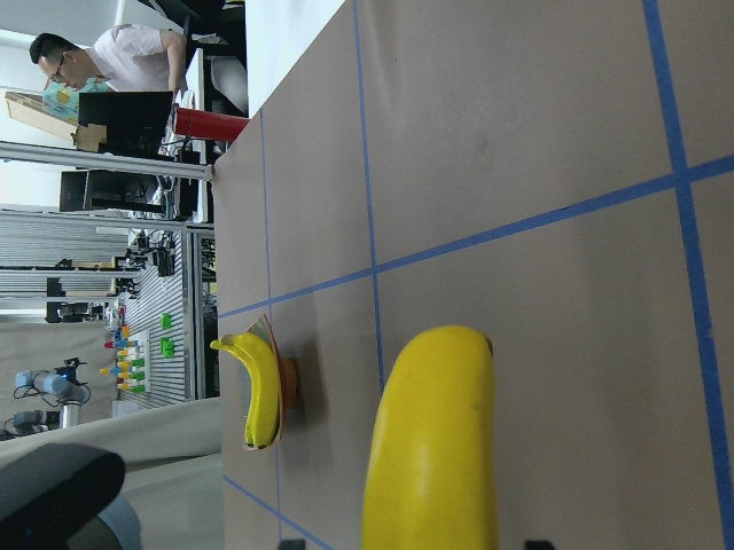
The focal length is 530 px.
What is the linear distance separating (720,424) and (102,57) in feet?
9.235

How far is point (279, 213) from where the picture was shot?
3.267 ft

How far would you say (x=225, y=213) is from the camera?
132.1 cm

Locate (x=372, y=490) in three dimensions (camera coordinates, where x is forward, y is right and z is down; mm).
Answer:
(146, 1, 60)

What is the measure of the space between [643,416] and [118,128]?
212.2cm

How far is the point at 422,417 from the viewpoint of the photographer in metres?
0.152

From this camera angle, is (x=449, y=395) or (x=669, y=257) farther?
(x=669, y=257)

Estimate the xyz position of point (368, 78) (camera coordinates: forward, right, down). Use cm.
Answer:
(70.9, 0.2, -26.1)

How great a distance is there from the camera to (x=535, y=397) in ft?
1.502

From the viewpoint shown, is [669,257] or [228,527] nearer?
[669,257]

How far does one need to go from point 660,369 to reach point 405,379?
0.904ft

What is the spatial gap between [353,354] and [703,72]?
0.525 metres

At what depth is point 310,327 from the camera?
86.8 cm

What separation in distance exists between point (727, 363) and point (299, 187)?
70.5cm

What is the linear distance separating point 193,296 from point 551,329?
1674 mm

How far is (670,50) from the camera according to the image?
0.357 meters

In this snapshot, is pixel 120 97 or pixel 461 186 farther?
pixel 120 97

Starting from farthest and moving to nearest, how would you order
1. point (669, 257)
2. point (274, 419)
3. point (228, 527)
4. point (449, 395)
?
point (228, 527) → point (274, 419) → point (669, 257) → point (449, 395)

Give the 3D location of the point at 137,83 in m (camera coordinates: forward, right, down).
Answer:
(2.535, -1.106, -0.914)

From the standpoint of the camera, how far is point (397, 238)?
0.646m

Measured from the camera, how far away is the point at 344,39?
76.8cm

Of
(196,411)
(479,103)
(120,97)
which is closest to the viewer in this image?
(479,103)

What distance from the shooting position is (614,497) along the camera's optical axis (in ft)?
1.283
